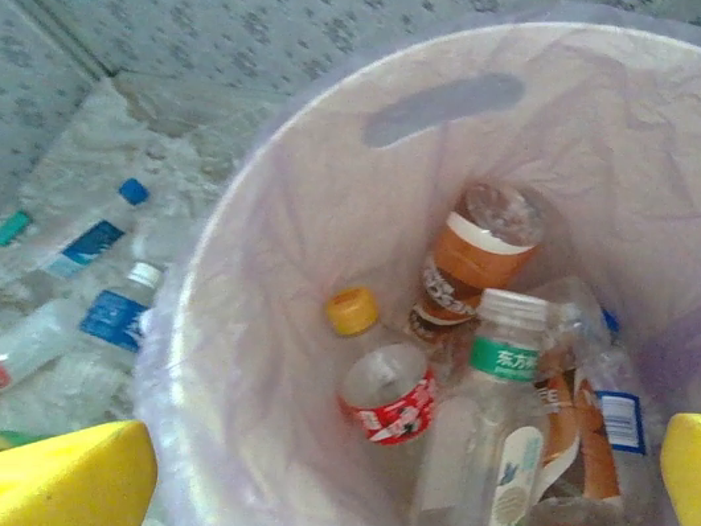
[INFO] side shift to align with the bin at [244, 328]: Left 7.1 cm.
[INFO] TCP advance needed to reach the bin at [244, 328]: 12.1 cm.
